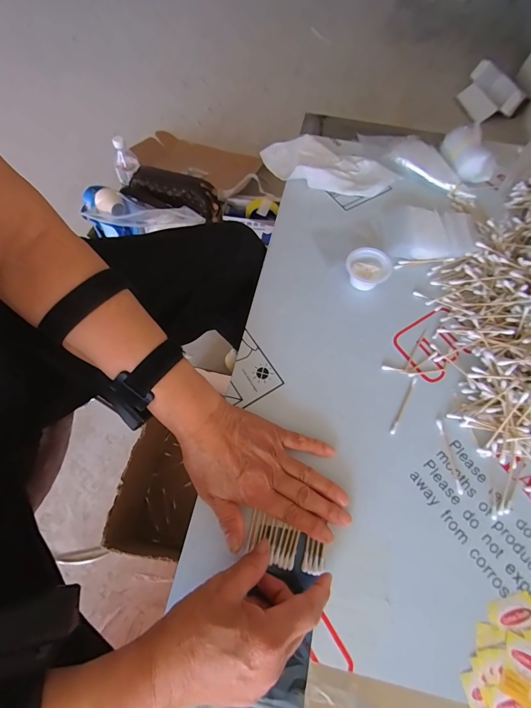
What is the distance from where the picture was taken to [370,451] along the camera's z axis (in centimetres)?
34.7

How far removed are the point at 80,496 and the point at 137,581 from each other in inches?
8.61

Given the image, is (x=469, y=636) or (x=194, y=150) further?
(x=194, y=150)

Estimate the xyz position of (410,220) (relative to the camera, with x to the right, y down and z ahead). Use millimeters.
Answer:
(195, -179, 443)

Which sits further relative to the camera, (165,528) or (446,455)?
(165,528)

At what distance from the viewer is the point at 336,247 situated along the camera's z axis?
0.446 m

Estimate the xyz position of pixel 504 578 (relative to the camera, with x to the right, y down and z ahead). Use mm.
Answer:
(214, 201, 296)

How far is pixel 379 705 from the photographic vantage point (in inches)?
10.24

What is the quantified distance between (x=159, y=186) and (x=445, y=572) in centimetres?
100.0

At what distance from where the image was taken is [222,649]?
0.214m

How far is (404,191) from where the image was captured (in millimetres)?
489

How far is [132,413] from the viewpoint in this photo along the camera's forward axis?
0.318 m

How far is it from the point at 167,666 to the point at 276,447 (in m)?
0.170

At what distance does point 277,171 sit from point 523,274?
13.95 inches

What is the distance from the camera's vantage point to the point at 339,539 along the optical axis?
30.6 cm

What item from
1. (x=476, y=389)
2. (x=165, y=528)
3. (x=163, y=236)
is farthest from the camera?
(x=165, y=528)

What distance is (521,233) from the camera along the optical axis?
431mm

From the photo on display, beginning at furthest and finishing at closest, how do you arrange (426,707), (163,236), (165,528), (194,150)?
(194,150) → (165,528) → (163,236) → (426,707)

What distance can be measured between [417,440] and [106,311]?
0.319 m

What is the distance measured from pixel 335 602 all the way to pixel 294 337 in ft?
0.902

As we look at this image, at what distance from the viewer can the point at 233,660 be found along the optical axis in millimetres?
213

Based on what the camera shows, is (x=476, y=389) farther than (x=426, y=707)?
Yes

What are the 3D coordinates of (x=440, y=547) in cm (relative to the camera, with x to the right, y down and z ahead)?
(16.1, 17.9, 30.6)
